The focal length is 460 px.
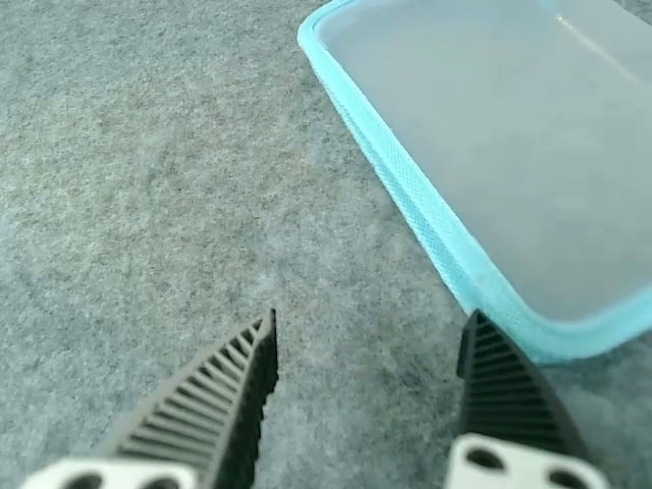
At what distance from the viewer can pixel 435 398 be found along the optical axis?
0.146 meters

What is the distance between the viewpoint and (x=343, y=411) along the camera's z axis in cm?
15.0

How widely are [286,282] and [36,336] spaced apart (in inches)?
3.96

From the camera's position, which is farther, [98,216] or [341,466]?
[98,216]

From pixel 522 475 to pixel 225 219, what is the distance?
139 mm

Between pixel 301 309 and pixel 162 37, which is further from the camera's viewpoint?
pixel 162 37

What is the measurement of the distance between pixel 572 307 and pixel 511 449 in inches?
3.63

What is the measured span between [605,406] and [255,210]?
0.437 feet

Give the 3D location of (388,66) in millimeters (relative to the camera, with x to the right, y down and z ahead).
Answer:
(30, -73, 195)

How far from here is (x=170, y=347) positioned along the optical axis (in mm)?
169

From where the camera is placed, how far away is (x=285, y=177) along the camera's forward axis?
186 millimetres

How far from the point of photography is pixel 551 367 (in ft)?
0.466

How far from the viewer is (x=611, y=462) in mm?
130

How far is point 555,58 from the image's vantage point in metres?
0.182

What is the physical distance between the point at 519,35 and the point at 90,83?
0.674 ft

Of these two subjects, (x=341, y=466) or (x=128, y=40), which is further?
(x=128, y=40)

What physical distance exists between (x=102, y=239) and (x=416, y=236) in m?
0.127

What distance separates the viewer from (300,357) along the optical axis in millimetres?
158

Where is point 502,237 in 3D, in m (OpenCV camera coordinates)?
(0.064, -0.001, 0.161)

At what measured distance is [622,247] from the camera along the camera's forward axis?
0.154 metres

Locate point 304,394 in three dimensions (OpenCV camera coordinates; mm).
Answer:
(-4, 51, 153)
